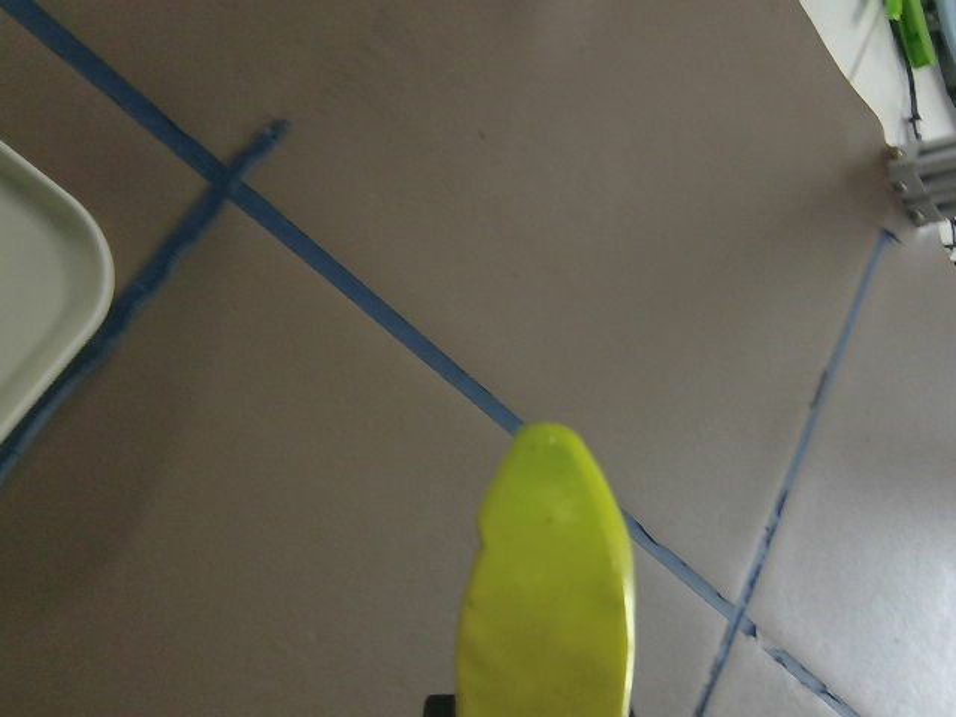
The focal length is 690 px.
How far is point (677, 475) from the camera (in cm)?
43.4
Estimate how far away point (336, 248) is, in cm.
31.6
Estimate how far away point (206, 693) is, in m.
0.284
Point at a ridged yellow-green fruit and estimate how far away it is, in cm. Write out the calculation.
Location: (545, 626)
Edges: (472, 570), (632, 570)
Span in pixels = 632 - 472 = 160 px
Physical span ~ 2.7 cm
Distance from the camera = focal length * physical span / span in pixels = 690 * 2.7 / 160 = 11.6 cm
